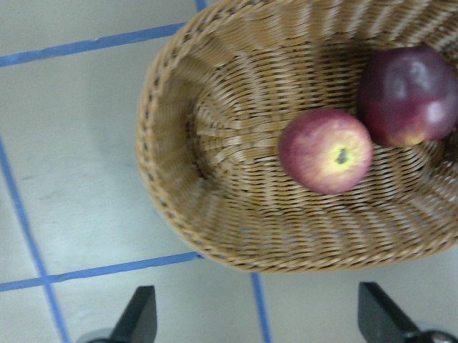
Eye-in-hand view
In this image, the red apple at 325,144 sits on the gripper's right.
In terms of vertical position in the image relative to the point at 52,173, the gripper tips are further down.
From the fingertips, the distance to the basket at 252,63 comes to 22.5cm.
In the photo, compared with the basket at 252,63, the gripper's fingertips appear lower.
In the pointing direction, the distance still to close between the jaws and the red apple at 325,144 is 11.9cm.
